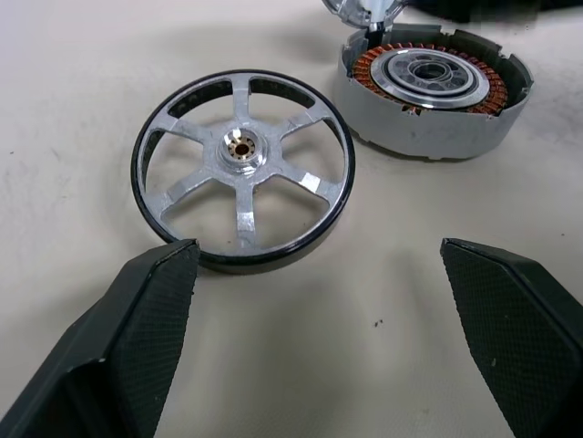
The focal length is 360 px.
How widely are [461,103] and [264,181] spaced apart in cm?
10.1

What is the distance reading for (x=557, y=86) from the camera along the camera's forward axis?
217 mm

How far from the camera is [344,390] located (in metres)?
0.11

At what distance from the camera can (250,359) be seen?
0.11 m

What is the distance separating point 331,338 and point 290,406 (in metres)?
0.02

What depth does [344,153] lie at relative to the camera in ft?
0.45

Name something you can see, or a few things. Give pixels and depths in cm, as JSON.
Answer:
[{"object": "motor housing", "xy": [436, 87], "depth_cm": 16.9}, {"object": "spoked rotor", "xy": [243, 168], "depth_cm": 13.0}]

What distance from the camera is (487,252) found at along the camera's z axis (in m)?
0.08

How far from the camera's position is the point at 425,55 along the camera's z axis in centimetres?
18.9

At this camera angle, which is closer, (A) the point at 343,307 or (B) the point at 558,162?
(A) the point at 343,307

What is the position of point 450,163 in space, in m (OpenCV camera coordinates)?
(0.077, -0.028, 0.172)

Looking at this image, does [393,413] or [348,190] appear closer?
[393,413]

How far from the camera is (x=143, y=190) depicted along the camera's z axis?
0.13 metres

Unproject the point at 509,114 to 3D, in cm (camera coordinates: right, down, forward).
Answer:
(9.5, -4.7, 15.4)

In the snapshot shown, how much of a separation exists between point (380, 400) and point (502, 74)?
0.17 m

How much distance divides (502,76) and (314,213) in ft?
0.42

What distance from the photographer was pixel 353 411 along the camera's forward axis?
4.13 inches

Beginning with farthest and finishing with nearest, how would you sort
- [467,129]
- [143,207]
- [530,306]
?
[467,129], [143,207], [530,306]
